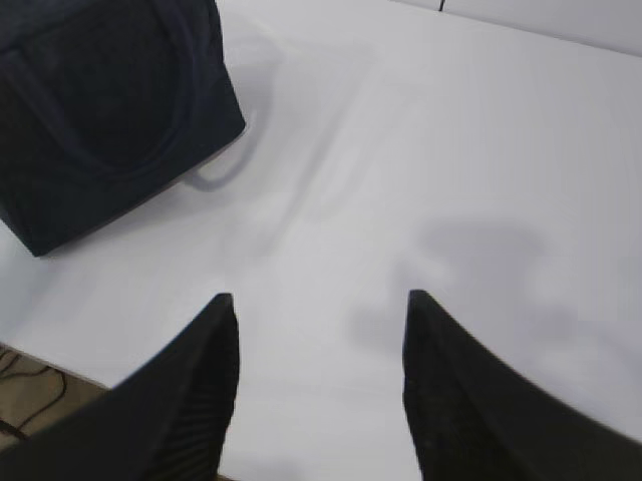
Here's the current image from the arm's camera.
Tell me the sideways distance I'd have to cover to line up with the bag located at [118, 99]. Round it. 14 centimetres left or so.
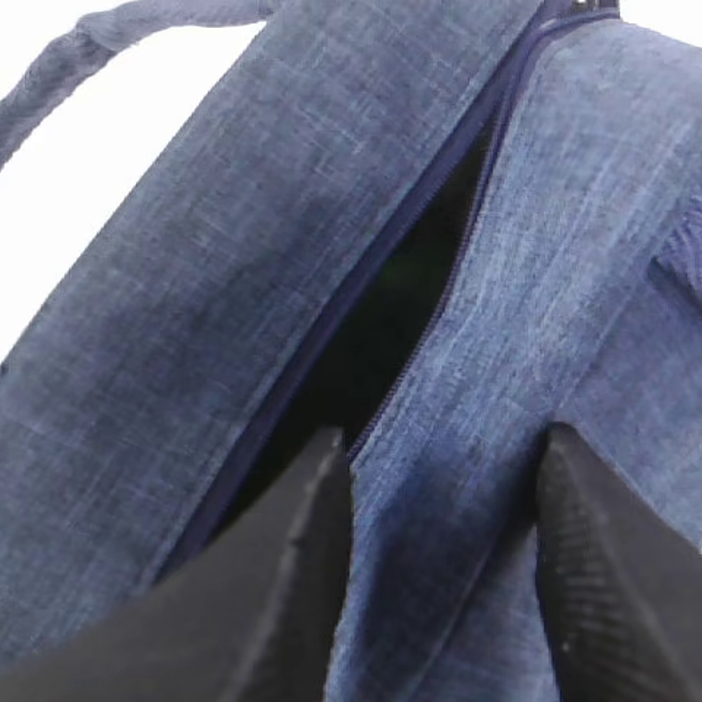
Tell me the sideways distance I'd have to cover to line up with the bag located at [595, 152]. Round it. 3 centimetres right or so.
